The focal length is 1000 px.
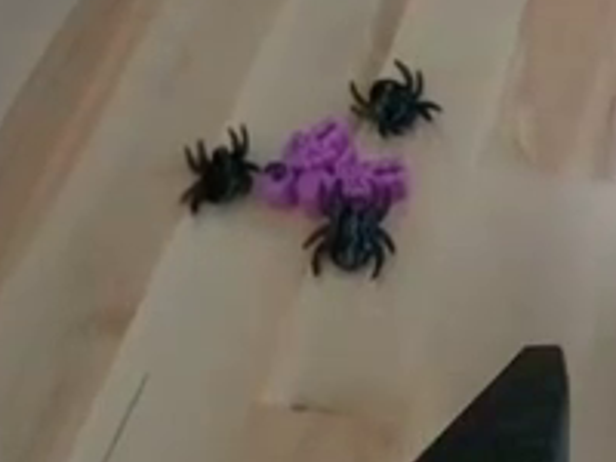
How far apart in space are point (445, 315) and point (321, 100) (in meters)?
0.10

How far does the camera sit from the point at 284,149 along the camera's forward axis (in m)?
0.33

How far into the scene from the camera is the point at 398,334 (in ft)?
0.95

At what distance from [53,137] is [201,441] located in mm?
132

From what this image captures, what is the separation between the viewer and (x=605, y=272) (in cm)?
28.7

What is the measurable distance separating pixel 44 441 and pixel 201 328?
5.1cm

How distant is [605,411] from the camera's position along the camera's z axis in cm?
26.2

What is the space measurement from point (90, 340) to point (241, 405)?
0.171 feet

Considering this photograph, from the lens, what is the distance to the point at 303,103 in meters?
0.35

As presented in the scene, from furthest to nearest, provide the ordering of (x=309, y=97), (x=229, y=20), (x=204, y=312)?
1. (x=229, y=20)
2. (x=309, y=97)
3. (x=204, y=312)

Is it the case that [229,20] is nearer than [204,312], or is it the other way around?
[204,312]

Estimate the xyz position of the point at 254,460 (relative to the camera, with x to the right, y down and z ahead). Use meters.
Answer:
(-0.013, 0.061, 0.278)

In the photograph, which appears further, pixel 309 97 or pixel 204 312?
pixel 309 97

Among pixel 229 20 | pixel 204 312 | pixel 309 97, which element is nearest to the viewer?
pixel 204 312

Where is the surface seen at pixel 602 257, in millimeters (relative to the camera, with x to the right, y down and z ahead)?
(88, 8, 291)

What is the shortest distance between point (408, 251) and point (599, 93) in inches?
3.45

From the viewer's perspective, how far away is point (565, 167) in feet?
1.03

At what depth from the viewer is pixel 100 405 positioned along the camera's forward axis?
0.30 metres

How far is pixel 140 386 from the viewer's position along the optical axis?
0.982 feet

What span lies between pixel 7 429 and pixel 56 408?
14mm

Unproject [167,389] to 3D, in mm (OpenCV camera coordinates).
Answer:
(-37, 45, 297)

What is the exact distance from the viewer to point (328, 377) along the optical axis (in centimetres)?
28.8
